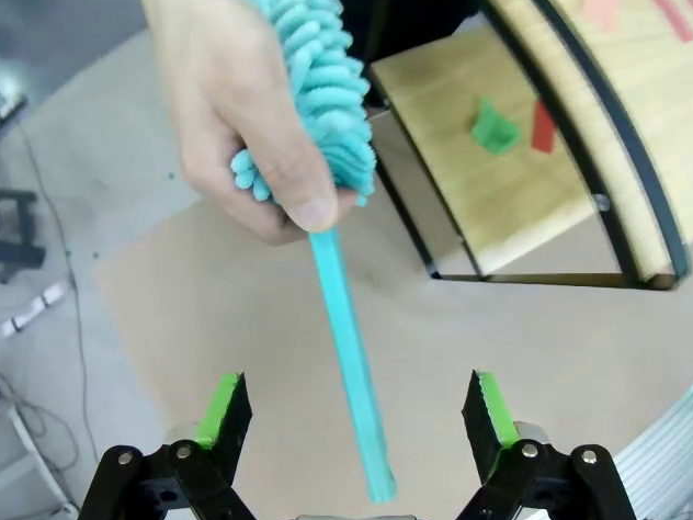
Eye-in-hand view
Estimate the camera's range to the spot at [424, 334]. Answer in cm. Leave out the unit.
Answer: 46.2
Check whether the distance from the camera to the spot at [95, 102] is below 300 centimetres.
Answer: Yes
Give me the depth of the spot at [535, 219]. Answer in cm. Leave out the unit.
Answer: 30.8
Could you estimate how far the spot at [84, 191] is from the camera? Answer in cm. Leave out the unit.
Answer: 135.5
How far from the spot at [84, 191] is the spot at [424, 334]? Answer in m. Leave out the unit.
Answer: 1.506
